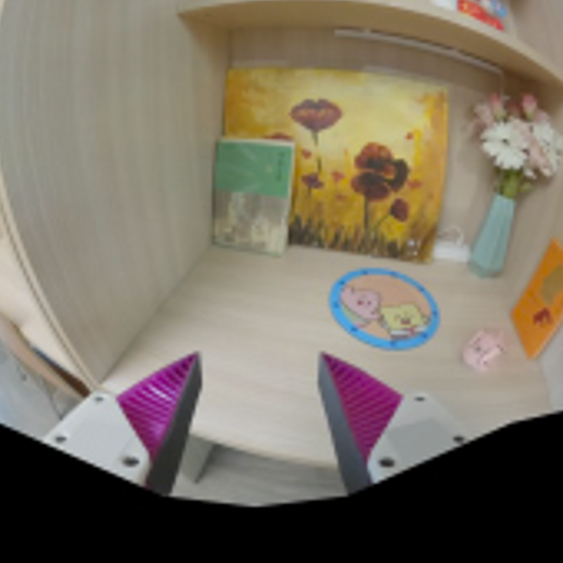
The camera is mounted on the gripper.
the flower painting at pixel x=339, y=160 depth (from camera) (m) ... 0.559
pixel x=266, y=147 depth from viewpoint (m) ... 0.542
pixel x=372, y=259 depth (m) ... 0.627
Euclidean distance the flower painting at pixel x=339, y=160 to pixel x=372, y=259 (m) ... 0.228
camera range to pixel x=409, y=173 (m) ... 0.533
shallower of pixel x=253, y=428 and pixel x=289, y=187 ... pixel x=253, y=428
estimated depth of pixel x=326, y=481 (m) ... 0.939
